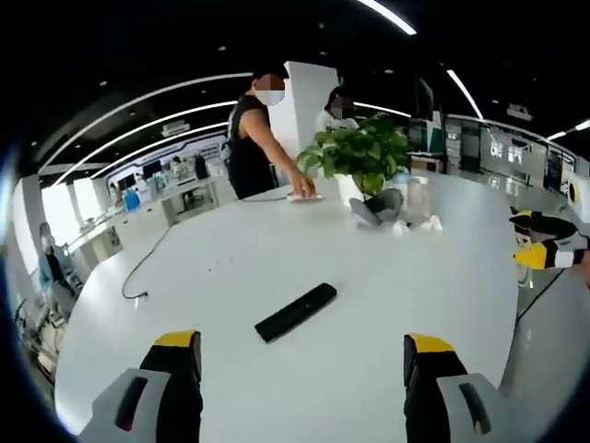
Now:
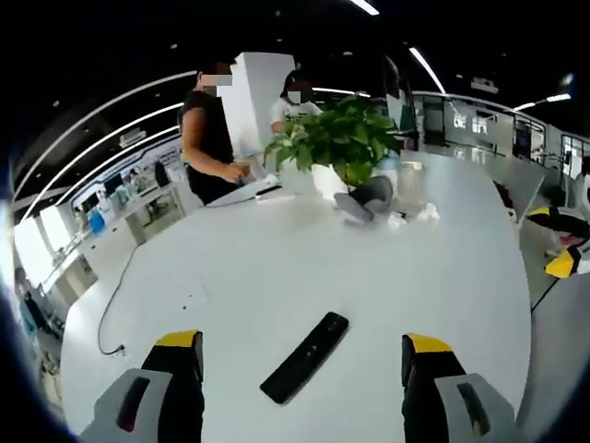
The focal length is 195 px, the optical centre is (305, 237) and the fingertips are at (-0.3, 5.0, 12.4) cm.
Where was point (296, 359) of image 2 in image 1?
[291, 310]
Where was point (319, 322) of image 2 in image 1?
[313, 288]
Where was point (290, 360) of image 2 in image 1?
[285, 310]
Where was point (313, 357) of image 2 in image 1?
[305, 311]
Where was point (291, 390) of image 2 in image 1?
[280, 332]
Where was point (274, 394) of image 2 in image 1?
[265, 334]
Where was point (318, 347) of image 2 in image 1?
[310, 305]
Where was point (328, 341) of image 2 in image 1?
[318, 302]
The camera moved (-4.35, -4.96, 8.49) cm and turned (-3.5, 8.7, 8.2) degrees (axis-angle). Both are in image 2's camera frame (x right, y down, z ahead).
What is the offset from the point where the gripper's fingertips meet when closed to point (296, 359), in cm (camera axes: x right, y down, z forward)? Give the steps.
Match in image 1: (291, 310)
Lens distortion: too large to triangulate
Depth by eye ~ 21.4 cm
Right of the camera ~ -1.1 cm
Down from the camera ~ 15.5 cm
Offset = (right, down, depth) - fingertips = (-1.1, 15.5, 21.4) - (-0.3, 5.0, 12.4) = (-0.8, 10.5, 9.0) cm
Between the fingers? no
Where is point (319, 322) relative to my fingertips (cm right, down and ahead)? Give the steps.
Match in image 1: (313, 288)
Lens distortion: too large to triangulate
Depth by eye ~ 25.7 cm
Right of the camera ~ 2.0 cm
Down from the camera ~ 12.0 cm
Offset = (right, down, depth) - fingertips = (2.0, 12.0, 25.7) - (-0.3, 5.0, 12.4) = (2.3, 7.0, 13.3) cm
Between the fingers? no
